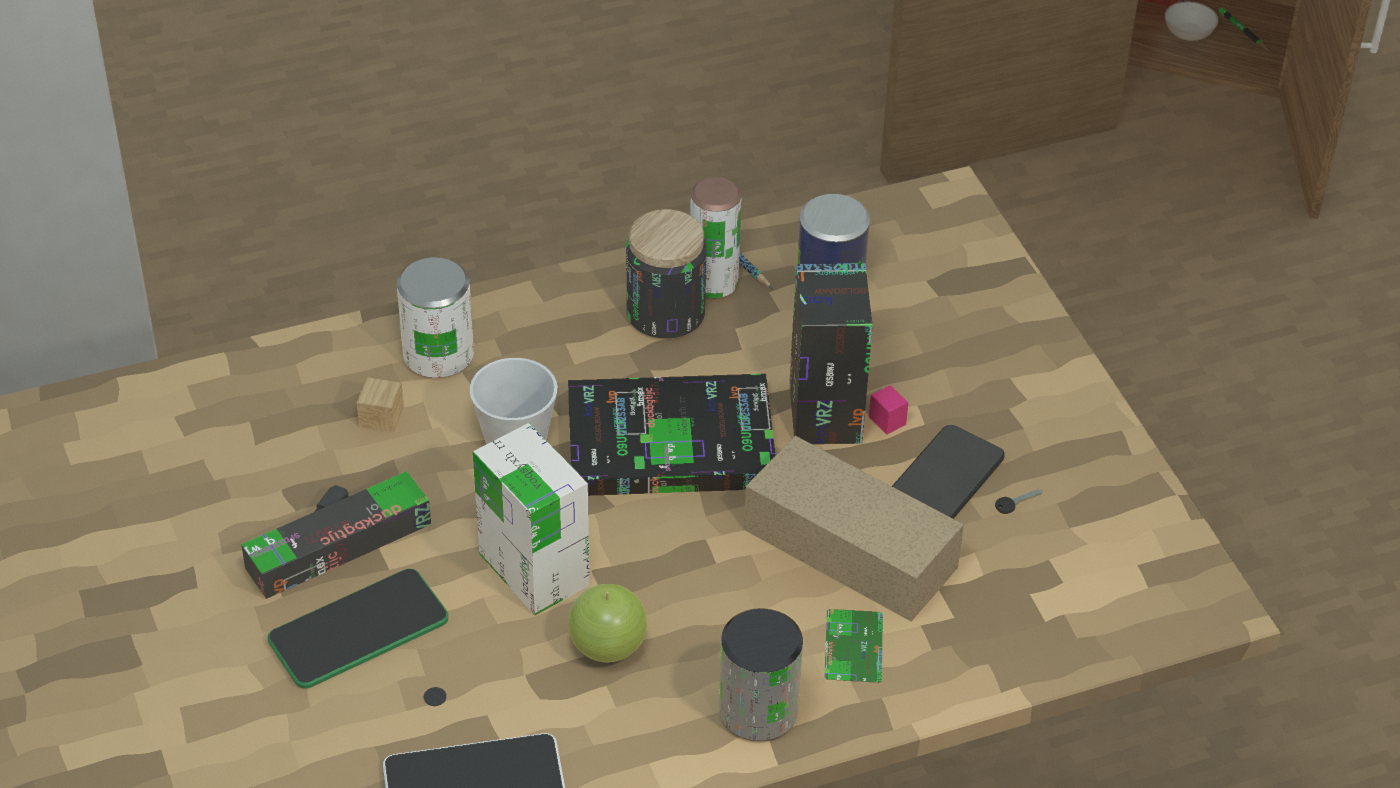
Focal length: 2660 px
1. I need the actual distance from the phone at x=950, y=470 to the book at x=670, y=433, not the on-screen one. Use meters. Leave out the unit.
0.28
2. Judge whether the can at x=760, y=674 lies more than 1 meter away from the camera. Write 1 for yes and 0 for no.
1
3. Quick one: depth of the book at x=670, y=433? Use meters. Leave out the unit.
2.69
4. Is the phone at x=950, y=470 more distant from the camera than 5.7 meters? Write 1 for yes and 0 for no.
0
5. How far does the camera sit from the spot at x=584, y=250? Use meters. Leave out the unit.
4.04
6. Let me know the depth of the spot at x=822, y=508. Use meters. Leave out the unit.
2.56
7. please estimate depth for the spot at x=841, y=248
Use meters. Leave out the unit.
2.78
